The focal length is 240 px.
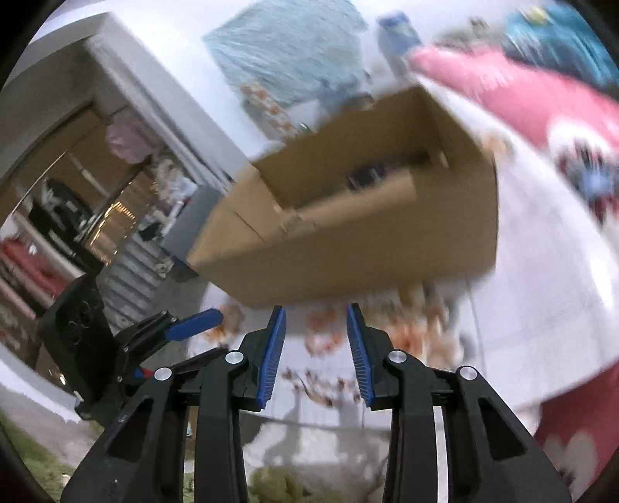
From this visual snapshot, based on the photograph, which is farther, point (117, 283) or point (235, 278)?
point (117, 283)

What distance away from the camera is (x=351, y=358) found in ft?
0.642

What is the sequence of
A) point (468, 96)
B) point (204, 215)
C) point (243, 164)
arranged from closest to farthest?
1. point (468, 96)
2. point (204, 215)
3. point (243, 164)

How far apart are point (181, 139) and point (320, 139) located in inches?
71.24

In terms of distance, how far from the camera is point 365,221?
0.494 ft

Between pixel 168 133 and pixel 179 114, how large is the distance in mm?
177

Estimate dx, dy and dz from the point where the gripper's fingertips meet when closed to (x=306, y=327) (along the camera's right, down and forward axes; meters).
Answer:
(-0.012, 0.039, 0.115)

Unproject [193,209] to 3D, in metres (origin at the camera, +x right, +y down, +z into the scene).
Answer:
(-0.855, -0.320, 1.473)

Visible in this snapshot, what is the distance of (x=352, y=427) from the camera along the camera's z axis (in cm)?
15.3

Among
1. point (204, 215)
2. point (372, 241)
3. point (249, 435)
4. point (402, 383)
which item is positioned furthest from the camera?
point (204, 215)

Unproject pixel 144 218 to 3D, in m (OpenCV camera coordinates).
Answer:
(-1.842, -0.399, 2.040)

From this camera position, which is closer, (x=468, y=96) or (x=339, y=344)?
(x=339, y=344)

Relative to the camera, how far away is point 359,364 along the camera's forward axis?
79 mm

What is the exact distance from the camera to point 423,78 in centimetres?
47.7

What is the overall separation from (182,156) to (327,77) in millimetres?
1365

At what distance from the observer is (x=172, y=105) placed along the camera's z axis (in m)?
1.316

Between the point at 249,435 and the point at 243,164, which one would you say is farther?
the point at 243,164

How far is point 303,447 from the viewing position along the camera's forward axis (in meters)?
0.160

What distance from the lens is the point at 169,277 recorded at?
6.778 ft

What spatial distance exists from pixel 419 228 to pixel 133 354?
282 mm

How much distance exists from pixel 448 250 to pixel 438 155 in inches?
7.40

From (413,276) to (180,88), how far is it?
6.489ft

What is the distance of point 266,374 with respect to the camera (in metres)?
0.074

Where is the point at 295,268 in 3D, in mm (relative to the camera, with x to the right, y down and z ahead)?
(-19, 12, 210)

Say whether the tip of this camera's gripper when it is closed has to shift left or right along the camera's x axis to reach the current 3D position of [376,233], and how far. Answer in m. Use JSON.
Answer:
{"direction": "right", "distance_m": 0.039}

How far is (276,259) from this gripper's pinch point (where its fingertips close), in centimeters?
8.8

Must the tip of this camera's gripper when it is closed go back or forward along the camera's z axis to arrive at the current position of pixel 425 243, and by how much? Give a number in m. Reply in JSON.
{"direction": "forward", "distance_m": 0.026}
